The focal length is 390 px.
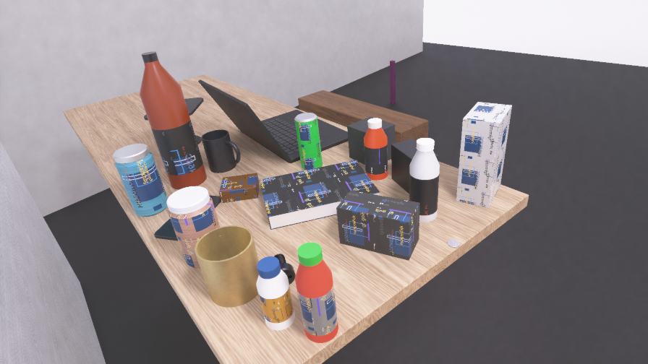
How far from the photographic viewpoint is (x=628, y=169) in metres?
2.312

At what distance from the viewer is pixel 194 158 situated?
3.030 feet

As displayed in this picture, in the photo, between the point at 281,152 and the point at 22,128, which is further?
the point at 22,128

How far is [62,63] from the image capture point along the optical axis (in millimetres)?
2371

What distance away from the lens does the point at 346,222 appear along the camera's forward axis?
2.213ft

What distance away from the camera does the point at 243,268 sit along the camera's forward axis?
0.578 metres

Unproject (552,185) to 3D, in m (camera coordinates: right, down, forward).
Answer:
(1.307, 0.023, 2.243)

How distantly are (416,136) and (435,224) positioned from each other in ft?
4.181

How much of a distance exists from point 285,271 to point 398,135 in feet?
4.528

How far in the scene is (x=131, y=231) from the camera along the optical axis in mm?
2273

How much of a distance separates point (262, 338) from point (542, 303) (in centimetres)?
140.1

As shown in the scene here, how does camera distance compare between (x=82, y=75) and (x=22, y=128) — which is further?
(x=82, y=75)

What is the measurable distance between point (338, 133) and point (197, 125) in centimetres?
51.2

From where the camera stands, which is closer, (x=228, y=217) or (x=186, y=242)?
(x=186, y=242)

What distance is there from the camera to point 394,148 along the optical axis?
2.729ft

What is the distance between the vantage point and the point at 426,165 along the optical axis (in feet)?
2.236

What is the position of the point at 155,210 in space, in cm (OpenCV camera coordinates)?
(-36.4, 6.2, 84.4)
